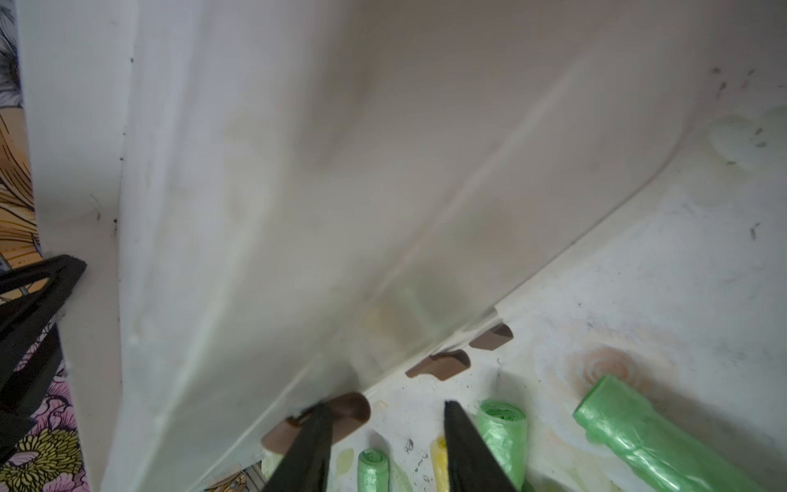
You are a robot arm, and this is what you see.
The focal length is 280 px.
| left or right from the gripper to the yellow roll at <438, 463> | Right |
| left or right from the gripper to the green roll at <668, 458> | Right |
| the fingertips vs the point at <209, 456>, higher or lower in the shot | Higher |
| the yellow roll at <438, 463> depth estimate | 25 cm |
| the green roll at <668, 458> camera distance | 16 cm |
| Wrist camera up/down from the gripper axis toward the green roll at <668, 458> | Down |
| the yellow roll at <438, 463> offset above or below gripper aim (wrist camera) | Down: 18 cm |
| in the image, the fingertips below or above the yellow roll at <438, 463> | Above |
